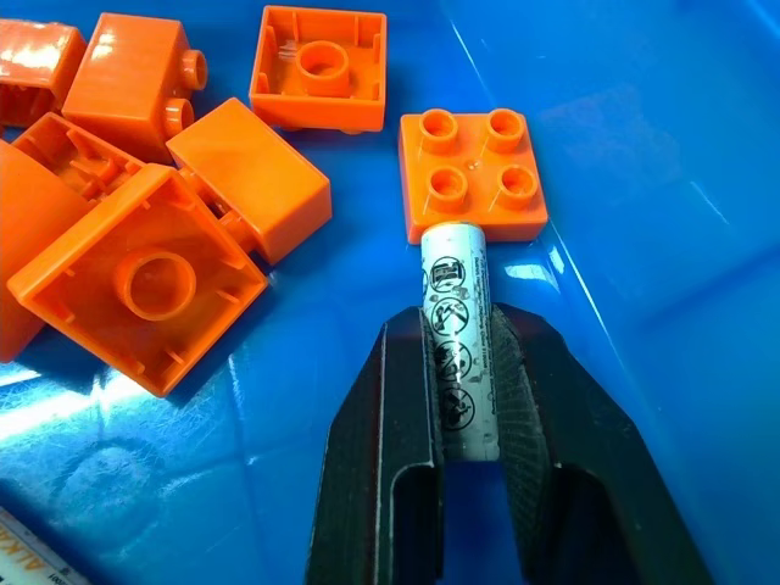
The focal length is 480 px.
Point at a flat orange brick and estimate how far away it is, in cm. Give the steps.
Position in the image: (475, 174)
Opposite edges: (402, 177), (539, 174)
Apparent size = √((539 - 402)² + (177 - 174)²) = 137 px
Actual size ≈ 3.3 cm
Depth = focal length · actual size / apparent size = 480 · 3.3 / 137 = 11.6 cm
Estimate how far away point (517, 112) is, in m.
0.13
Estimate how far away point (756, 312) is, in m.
0.08
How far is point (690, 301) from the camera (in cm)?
9.2
